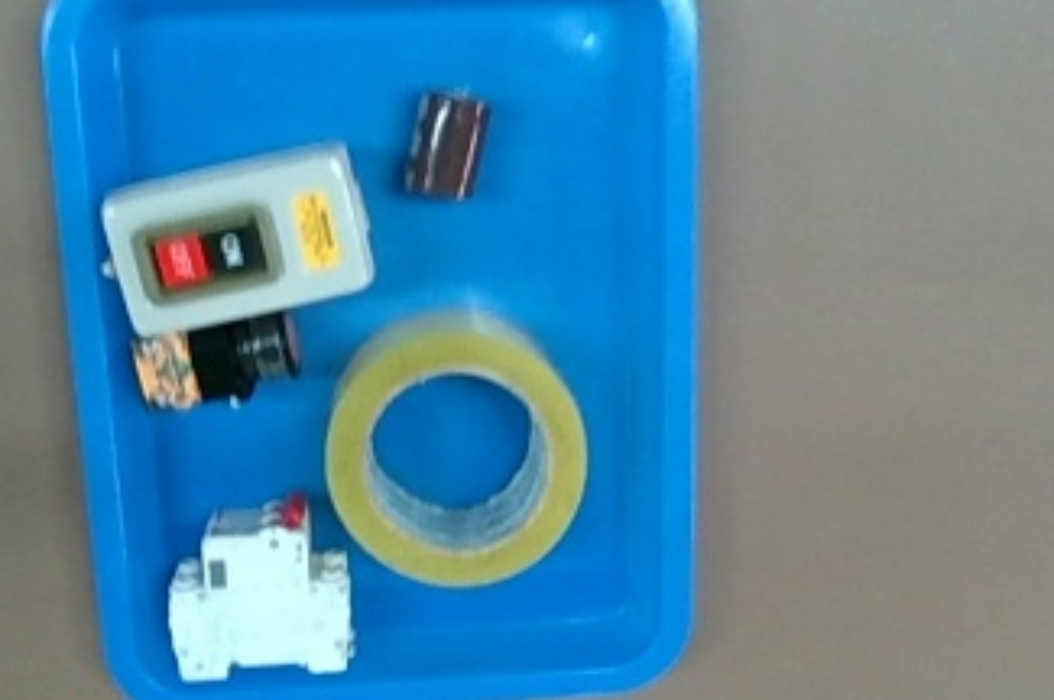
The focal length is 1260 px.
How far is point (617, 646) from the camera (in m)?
0.584
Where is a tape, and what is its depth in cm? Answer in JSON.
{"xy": [449, 546], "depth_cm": 54.3}
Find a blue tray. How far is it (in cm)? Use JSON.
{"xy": [189, 59], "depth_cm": 52.8}
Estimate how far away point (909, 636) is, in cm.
61.3
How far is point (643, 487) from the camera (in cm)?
57.1
